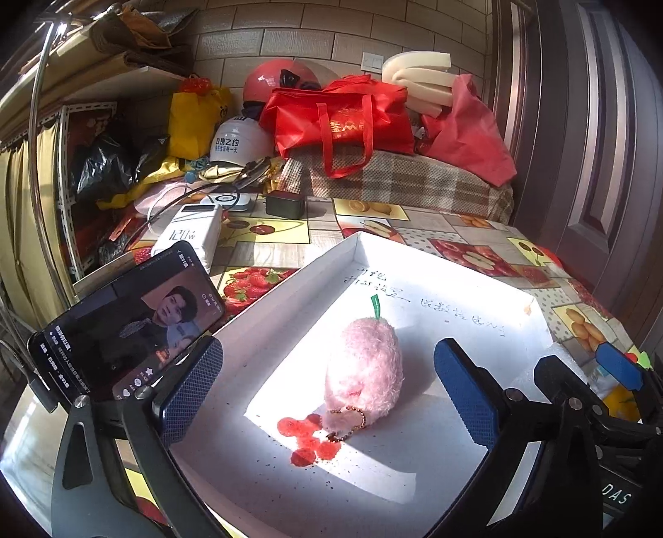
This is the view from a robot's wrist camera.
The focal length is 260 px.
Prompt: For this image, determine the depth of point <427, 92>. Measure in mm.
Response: 585 millimeters.

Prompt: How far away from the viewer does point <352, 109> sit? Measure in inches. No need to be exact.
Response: Looks like 22 inches.

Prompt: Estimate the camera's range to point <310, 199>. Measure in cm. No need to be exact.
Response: Estimated at 51 centimeters.

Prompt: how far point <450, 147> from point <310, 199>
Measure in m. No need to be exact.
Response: Close to 0.45 meters.

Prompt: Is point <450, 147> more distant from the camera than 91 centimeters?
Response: no

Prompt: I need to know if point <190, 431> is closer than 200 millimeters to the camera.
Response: yes

